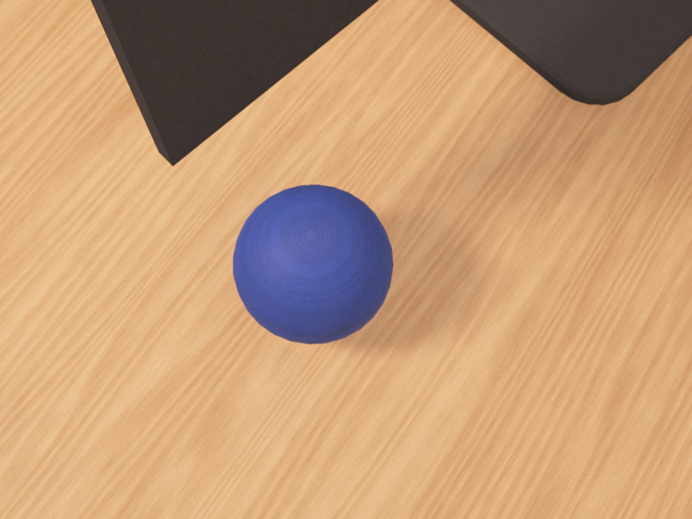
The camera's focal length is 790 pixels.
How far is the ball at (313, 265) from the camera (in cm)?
31.6
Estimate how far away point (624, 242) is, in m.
0.370
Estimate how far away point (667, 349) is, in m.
0.353
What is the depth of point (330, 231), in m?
0.299
